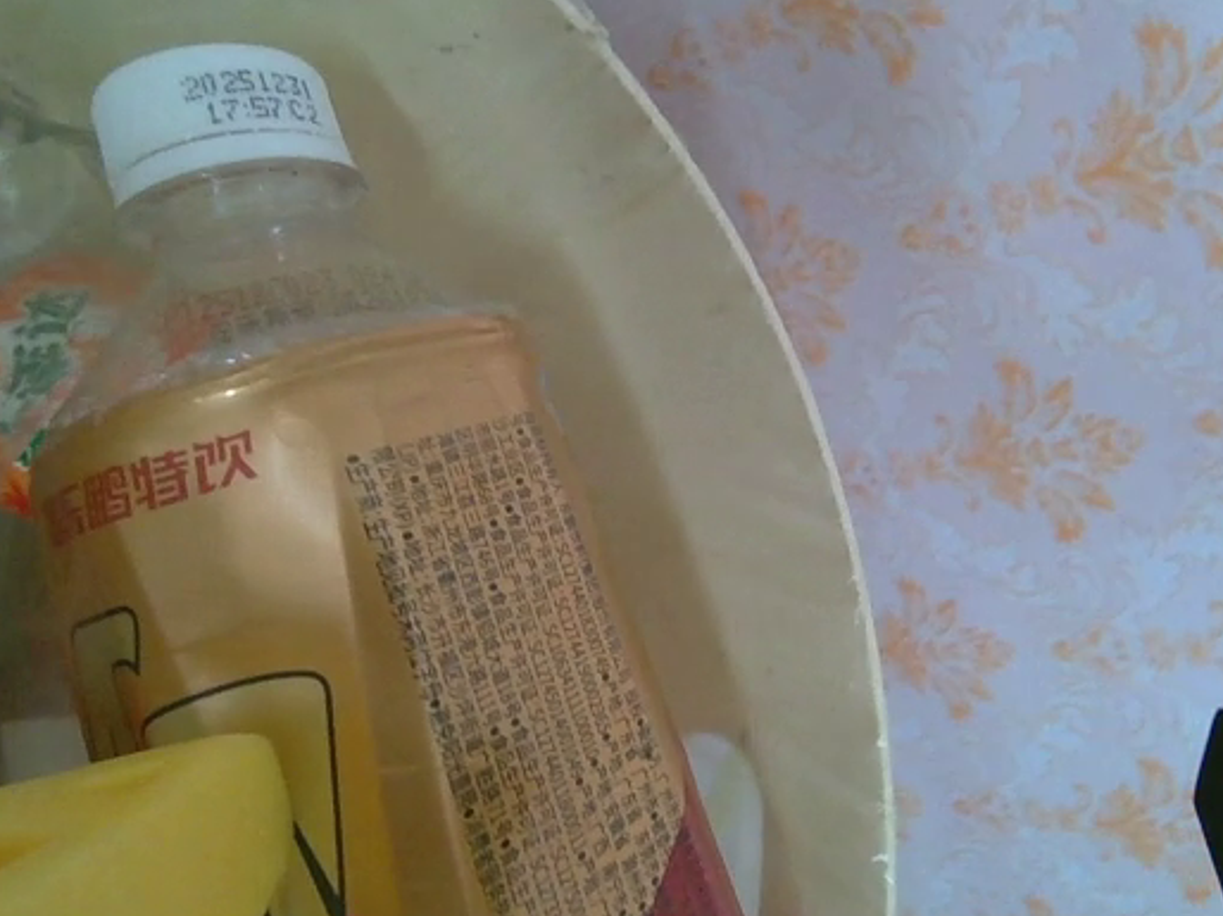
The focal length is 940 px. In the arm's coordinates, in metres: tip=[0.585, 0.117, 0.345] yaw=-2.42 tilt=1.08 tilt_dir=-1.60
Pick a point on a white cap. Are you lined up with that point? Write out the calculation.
White cap: pixel (217, 122)
Spot straight below the gripper: (564, 743)
Offset right in the picture ~ -0.039 m
Offset up in the picture ~ 0.073 m
Picture right, in the arm's axes = (cos(yaw), sin(yaw)) = (cos(-2.42), sin(-2.42)) = (-0.751, -0.661)
Picture up, in the arm's axes = (-sin(yaw), cos(yaw)) = (0.661, -0.751)
Move = offset right * picture right + offset up * picture up = -0.039 * (-0.751, -0.661) + 0.073 * (0.661, -0.751) = (0.078, -0.029) m
Goal = tip + move = (0.585, 0.117) + (0.078, -0.029) = (0.663, 0.088) m
Distance to move = sqrt(0.078**2 + (-0.029)**2) = 0.083 m
Lined up (within 0.02 m)? 0.083 >= 0.02, so no
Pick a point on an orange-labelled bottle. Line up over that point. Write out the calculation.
Orange-labelled bottle: pixel (284, 574)
Spot straight below the gripper: (564, 743)
Offset right in the picture ~ -0.030 m
Offset up in the picture ~ 0.019 m
Picture right, in the arm's axes = (cos(yaw), sin(yaw)) = (cos(-2.42), sin(-2.42)) = (-0.751, -0.661)
Picture up, in the arm's axes = (-sin(yaw), cos(yaw)) = (0.661, -0.751)
Move = offset right * picture right + offset up * picture up = -0.030 * (-0.751, -0.661) + 0.019 * (0.661, -0.751) = (0.035, 0.006) m
Goal = tip + move = (0.585, 0.117) + (0.035, 0.006) = (0.620, 0.123) m
Distance to move = sqrt(0.035**2 + 0.006**2) = 0.036 m
Lined up before moving (within 0.02 m)? 0.036 >= 0.02, so no
